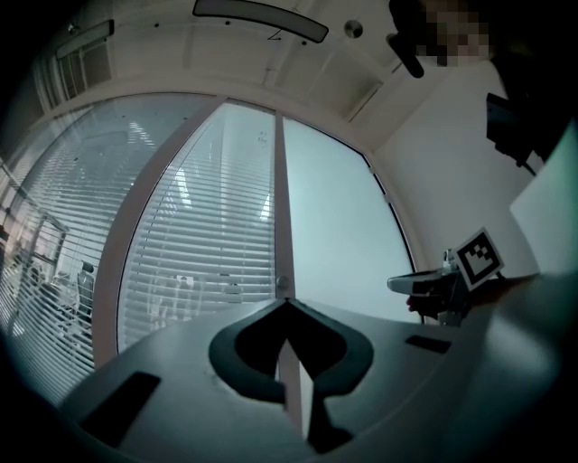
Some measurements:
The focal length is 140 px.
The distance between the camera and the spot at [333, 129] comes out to 44 inches.
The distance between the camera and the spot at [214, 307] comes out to 11 inches.
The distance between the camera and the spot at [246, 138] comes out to 22 inches.
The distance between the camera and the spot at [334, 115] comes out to 65 inches.
